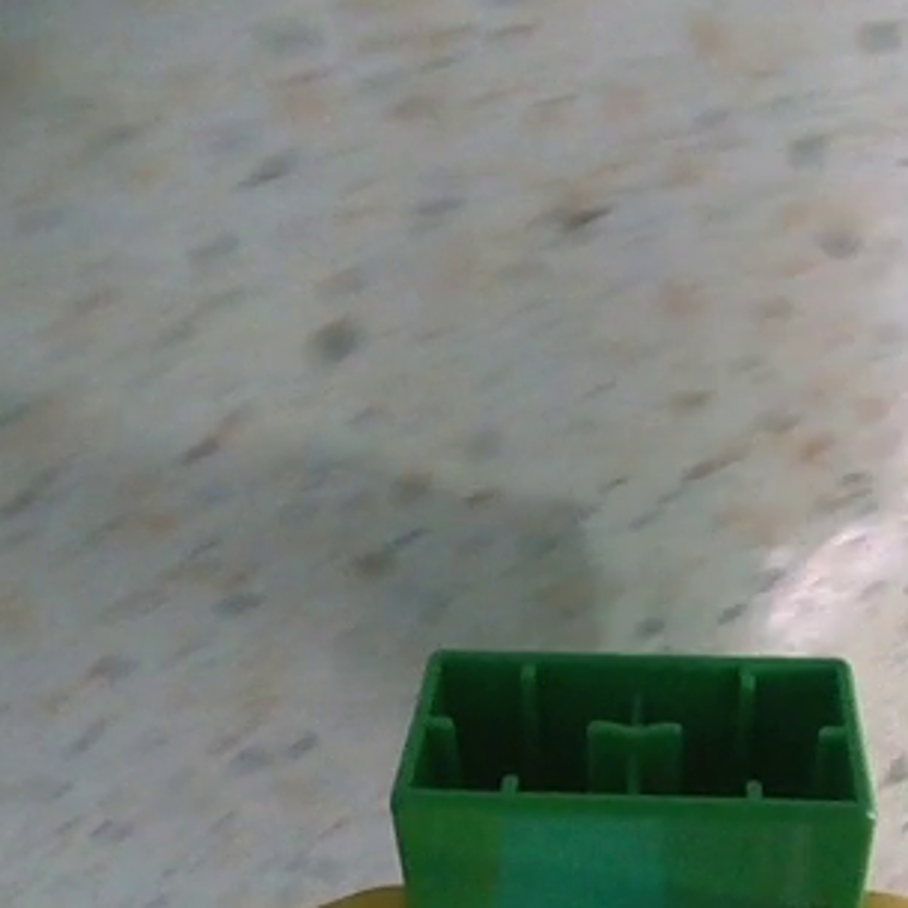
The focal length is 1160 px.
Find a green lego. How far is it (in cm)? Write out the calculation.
Position in the image: (635, 894)
Edges: (404, 884), (862, 895)
Size in the image = sqrt((862 - 404)**2 + (895 - 884)**2) = 458 px
True size ~ 3.3 cm
Depth = focal length * true size / size in the image = 1160 * 3.3 / 458 = 8.4 cm
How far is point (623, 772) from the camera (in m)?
0.09
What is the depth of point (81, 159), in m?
0.10
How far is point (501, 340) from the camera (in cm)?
10.3
